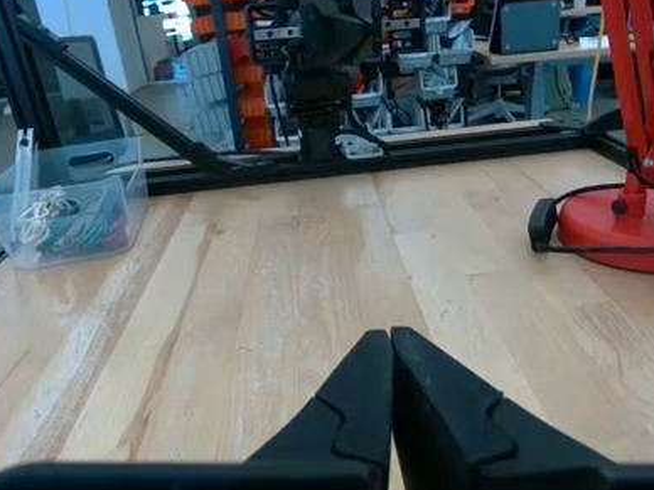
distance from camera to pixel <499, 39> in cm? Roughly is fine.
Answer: 228
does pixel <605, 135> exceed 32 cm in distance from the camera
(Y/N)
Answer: Y
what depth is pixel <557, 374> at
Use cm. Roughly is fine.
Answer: 33
